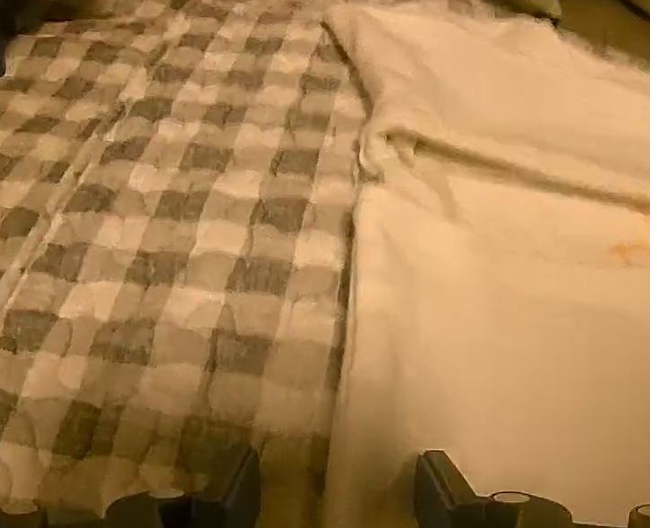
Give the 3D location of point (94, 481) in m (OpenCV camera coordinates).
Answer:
(-0.061, 0.056, 0.162)

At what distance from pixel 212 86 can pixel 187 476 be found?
193 mm

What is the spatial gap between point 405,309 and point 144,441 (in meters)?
0.084

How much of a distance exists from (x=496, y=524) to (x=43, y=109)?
28.6 centimetres

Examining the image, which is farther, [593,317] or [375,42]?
[375,42]

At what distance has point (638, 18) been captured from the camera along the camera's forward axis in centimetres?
170.8

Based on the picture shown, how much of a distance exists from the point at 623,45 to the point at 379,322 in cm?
163.9

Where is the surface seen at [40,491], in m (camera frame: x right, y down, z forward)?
(-0.076, 0.059, 0.159)

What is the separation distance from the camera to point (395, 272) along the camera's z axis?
20.2 centimetres

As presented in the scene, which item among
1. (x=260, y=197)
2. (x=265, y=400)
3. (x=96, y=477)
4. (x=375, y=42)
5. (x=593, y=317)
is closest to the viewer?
(x=96, y=477)

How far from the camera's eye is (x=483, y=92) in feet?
0.969

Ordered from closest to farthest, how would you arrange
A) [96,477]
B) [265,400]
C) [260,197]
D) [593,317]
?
[96,477] → [265,400] → [593,317] → [260,197]

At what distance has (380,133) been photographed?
25.3 cm

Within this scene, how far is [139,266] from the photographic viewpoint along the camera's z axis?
0.219 metres

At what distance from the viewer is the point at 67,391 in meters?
0.181

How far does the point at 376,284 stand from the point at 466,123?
0.103 metres

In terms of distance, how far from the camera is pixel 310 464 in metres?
0.172

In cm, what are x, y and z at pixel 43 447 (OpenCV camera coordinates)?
(-7.8, 5.0, 16.7)

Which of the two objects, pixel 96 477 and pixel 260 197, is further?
pixel 260 197

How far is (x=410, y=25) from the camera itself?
32.0 centimetres

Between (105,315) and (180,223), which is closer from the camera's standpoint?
(105,315)

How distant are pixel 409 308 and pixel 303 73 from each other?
159 mm

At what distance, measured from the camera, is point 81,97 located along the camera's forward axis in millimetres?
307
